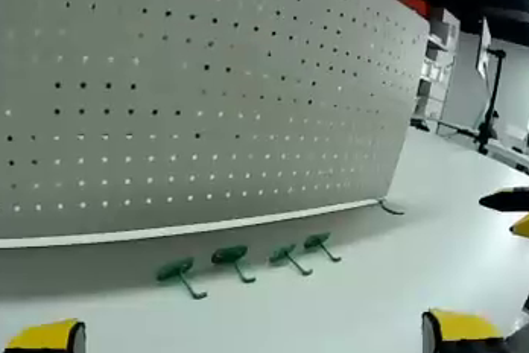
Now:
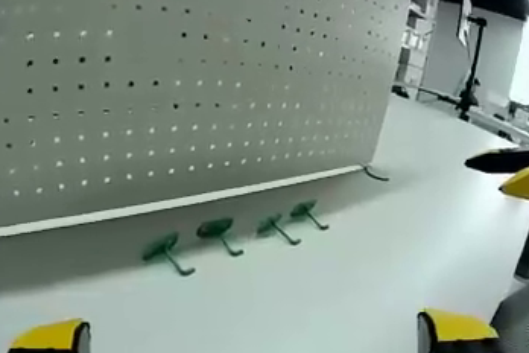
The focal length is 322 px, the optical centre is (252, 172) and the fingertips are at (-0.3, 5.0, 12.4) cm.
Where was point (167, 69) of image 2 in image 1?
[190, 99]
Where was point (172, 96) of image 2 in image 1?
[194, 126]
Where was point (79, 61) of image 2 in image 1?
[106, 86]
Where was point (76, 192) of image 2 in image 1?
[97, 211]
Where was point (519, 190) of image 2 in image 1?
[528, 231]
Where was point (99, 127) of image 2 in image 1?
[122, 151]
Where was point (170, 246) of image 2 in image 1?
[185, 270]
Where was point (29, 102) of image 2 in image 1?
[56, 122]
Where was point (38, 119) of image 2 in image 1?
[64, 138]
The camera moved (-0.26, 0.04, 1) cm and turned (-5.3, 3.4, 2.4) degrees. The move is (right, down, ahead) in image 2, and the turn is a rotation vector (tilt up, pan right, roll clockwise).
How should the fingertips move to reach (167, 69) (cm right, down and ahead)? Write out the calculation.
Match in image 1: (190, 99)
Lens distortion: small
Corrected for the turn = (190, 99) rotated by (5.3, -3.4, -2.4) degrees = (164, 69)
Parallax in x = 164 − 167 = -3 px, too small to triangulate
Depth by eye ≈ 31.3 cm
Right of the camera ≈ -8.7 cm
Down from the camera ≈ -10.7 cm
From the fingertips = (right, down, depth) − fingertips = (-8.7, -10.7, 31.3) − (-0.3, 5.0, 12.4) = (-8.4, -15.7, 18.9) cm
Between the fingers? no
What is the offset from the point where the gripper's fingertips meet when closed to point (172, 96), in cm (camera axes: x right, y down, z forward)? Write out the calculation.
Match in image 1: (194, 126)
Lens distortion: small
Corrected for the turn = (194, 126) rotated by (5.3, -3.4, -2.4) degrees = (170, 97)
Parallax in x = 170 − 172 = -2 px, too small to triangulate
Depth by eye ≈ 33.1 cm
Right of the camera ≈ -8.5 cm
Down from the camera ≈ -8.1 cm
From the fingertips = (right, down, depth) − fingertips = (-8.5, -8.1, 33.1) − (-0.3, 5.0, 12.4) = (-8.2, -13.1, 20.7) cm
Between the fingers? no
